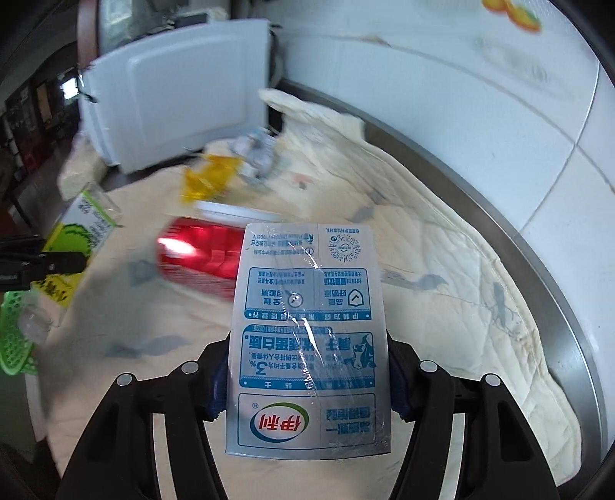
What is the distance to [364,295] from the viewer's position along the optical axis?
0.10 meters

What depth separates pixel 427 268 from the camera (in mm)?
233

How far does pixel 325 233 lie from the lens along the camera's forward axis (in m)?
0.11

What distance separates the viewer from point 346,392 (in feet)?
0.26

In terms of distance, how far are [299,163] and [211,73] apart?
22.1 cm

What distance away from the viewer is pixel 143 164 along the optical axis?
32.7 centimetres

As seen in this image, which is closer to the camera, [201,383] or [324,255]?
[201,383]

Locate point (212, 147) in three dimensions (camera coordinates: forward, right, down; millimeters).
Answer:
(345, -161, -193)

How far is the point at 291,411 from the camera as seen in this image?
7.4 cm

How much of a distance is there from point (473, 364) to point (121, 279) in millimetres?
395

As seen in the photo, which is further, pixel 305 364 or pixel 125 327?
pixel 125 327

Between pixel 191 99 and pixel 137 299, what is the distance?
1.044 feet

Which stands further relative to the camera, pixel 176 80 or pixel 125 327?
pixel 176 80

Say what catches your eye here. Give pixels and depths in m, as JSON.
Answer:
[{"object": "milk carton", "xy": [309, 339], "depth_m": 0.089}]

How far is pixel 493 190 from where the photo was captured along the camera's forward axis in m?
0.17

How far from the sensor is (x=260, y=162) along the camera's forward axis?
0.29 meters

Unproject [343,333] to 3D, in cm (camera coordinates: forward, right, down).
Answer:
(9.1, 1.5, 2.8)

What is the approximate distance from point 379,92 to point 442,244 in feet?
0.67
